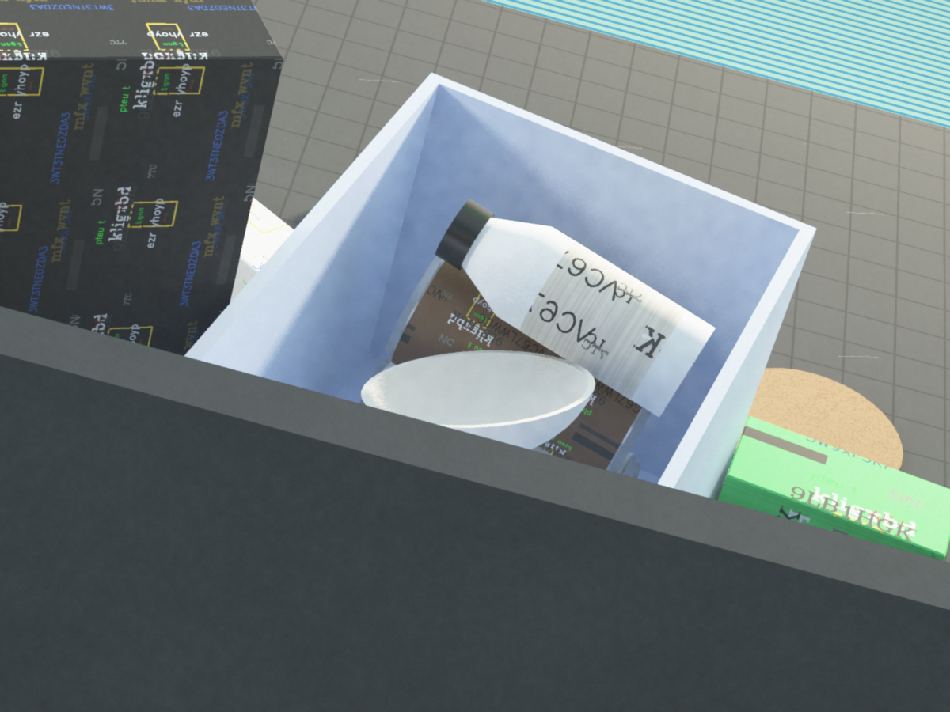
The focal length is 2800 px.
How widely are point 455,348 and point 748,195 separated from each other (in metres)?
0.422

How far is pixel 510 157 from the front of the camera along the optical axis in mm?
1352

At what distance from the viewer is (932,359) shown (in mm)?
1564

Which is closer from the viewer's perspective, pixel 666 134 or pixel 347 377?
pixel 347 377

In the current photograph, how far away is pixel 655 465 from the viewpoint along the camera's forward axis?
4.640ft

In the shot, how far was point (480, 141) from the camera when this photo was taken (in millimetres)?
1354

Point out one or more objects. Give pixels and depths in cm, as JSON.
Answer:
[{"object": "bowl", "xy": [487, 393], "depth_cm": 127.0}]

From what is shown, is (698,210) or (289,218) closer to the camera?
(698,210)

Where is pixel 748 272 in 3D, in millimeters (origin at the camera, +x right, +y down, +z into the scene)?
(131, -40, 1337)

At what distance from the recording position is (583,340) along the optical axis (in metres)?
1.241

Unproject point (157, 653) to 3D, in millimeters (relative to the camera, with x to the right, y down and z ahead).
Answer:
(-90, 85, 796)

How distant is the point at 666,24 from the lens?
3.622m

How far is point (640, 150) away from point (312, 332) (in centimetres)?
42.1

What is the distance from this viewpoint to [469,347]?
1.280 meters

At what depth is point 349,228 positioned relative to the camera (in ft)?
4.229

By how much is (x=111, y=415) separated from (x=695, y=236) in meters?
0.627

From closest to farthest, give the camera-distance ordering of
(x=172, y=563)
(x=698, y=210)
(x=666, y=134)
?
(x=172, y=563), (x=698, y=210), (x=666, y=134)

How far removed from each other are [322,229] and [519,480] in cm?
50.5
